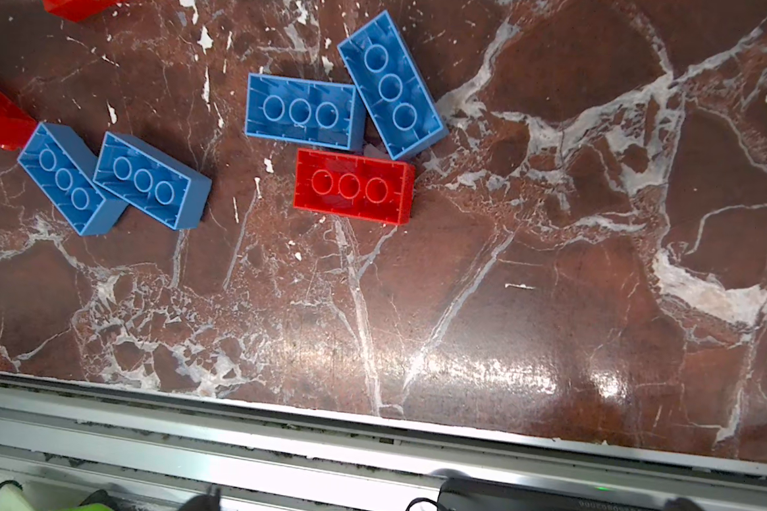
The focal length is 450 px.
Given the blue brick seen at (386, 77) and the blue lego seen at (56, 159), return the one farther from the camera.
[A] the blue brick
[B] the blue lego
B
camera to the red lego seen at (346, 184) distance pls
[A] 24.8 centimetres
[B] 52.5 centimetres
A
